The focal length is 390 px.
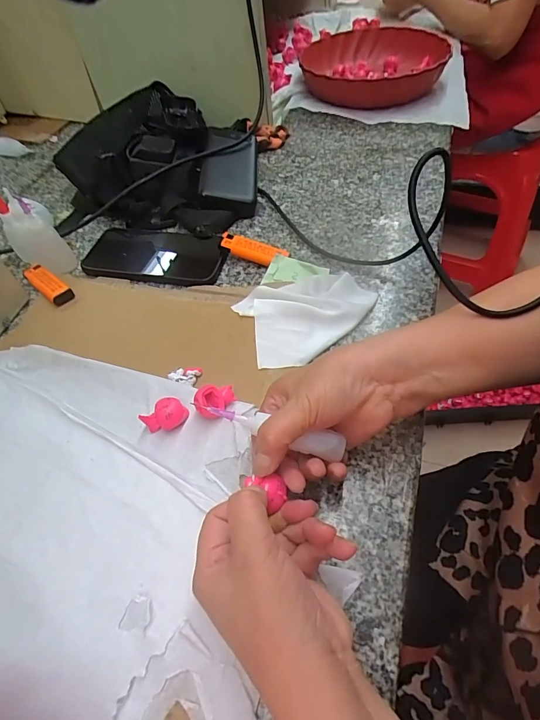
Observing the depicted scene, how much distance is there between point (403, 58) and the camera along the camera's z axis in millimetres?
735

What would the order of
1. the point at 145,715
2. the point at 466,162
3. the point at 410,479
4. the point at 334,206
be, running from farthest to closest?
the point at 466,162 > the point at 334,206 > the point at 410,479 > the point at 145,715

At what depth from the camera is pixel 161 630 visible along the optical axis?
0.23 meters

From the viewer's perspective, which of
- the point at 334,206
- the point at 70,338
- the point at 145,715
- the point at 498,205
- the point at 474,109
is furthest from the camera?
the point at 498,205

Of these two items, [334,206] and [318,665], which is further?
[334,206]

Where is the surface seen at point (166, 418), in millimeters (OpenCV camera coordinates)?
(-80, 46, 304)

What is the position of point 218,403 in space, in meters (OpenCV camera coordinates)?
(-0.041, 0.034, 0.313)

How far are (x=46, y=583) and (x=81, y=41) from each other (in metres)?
0.75

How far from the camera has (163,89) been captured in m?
0.61

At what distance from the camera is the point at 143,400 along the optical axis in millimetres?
332

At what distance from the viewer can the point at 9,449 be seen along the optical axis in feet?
1.03

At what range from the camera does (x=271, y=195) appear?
53.9cm

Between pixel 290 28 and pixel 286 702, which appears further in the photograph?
pixel 290 28

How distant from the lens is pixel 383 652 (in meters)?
0.23

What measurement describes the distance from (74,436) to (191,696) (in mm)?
194

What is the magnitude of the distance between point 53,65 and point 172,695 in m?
0.87

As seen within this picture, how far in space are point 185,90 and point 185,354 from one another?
509 millimetres

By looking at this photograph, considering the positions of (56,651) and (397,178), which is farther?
(397,178)

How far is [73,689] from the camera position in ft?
0.71

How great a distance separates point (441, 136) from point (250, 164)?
0.967ft

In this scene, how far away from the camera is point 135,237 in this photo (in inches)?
19.30

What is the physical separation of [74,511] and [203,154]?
44.7 centimetres

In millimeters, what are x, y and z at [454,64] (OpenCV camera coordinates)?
(348, -559, 745)
